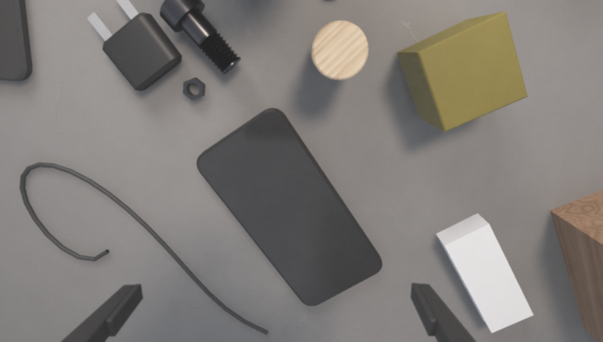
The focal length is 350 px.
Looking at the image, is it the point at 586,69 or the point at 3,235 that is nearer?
the point at 586,69

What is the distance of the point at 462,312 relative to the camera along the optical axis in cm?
29.3

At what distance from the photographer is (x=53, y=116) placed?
245 millimetres

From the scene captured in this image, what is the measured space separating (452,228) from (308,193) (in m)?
0.113

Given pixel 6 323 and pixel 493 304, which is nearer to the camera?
pixel 493 304

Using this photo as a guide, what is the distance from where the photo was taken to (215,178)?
249 millimetres

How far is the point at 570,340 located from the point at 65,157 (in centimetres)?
43.2

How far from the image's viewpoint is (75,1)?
22.2 centimetres

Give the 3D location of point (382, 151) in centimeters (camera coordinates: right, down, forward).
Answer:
(5.7, -1.4, 25.0)

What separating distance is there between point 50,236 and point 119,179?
2.99 inches

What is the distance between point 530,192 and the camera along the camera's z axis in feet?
0.846

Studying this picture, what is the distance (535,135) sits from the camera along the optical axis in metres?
0.245

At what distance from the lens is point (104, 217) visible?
27.0cm

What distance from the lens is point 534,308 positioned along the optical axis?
290mm

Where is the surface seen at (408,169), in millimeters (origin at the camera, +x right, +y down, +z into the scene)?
(77, -1, 254)

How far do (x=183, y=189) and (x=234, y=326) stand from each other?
129 mm

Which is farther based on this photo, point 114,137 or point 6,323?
point 6,323
